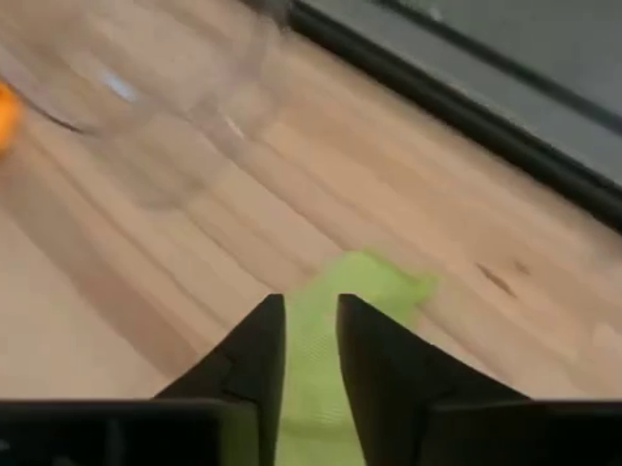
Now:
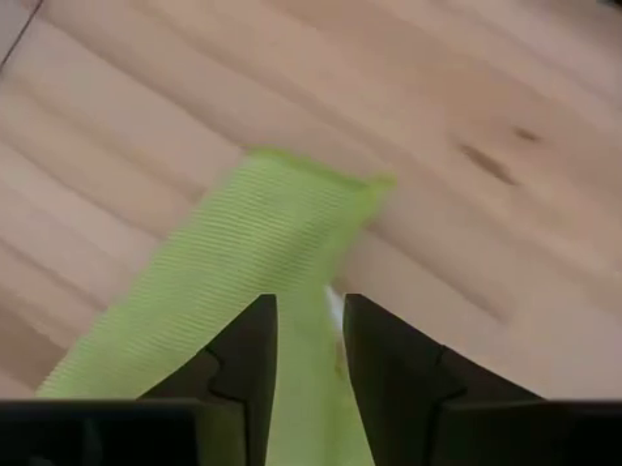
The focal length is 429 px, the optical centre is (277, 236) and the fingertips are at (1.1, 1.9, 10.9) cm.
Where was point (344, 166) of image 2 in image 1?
[406, 267]
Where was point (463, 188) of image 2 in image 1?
[482, 294]
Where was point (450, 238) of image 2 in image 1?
[474, 324]
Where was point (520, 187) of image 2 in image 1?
[518, 298]
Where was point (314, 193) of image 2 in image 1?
[386, 279]
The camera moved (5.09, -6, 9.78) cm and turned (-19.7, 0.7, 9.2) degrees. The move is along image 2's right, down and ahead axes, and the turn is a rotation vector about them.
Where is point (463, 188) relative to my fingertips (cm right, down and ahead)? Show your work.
Match in image 1: (482, 294)
Lens distortion: small
Corrected for the turn = (482, 294) rotated by (19.7, -0.7, -9.2) degrees = (476, 111)
Parallax in y = 111 - 188 = -77 px
Pixels from centre = 111 - 236 = -125 px
Depth = (focal length * move down - pixels from centre * move ahead) / parallax = (429 * (-6) - (-125) * 9.78) / (-77) = (-2574 - (-1222.5)) / (-77) = -1351.5 / (-77) = 17.6 cm
Right of the camera = (x - centre x) * depth / focal length = (463 - 277) * 17.6 / 429 = 7.6 cm
Down from the camera = (y - centre y) * depth / focal length = (188 - 236) * 17.6 / 429 = -2.0 cm
From the fingertips = (right, down, depth) - fingertips = (7.6, -2.0, 17.6) - (1.1, 1.9, 10.9) = (6.5, -3.9, 6.7) cm
Between the fingers? no
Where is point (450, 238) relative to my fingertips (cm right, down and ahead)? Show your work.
Match in image 1: (474, 324)
Lens distortion: small
Corrected for the turn = (474, 324) rotated by (19.7, -0.7, -9.2) degrees = (468, 143)
Parallax in y = 143 - 238 = -95 px
Pixels from centre = 143 - 236 = -93 px
Depth = (focal length * move down - pixels from centre * move ahead) / parallax = (429 * (-6) - (-93) * 9.78) / (-95) = (-2574 - (-909.54)) / (-95) = -1664.46 / (-95) = 17.5 cm
Right of the camera = (x - centre x) * depth / focal length = (450 - 277) * 17.5 / 429 = 7.1 cm
Down from the camera = (y - centre y) * depth / focal length = (238 - 236) * 17.5 / 429 = 0.1 cm
From the fingertips = (right, down, depth) - fingertips = (7.1, 0.1, 17.5) - (1.1, 1.9, 10.9) = (6.0, -1.8, 6.6) cm
Between the fingers? no
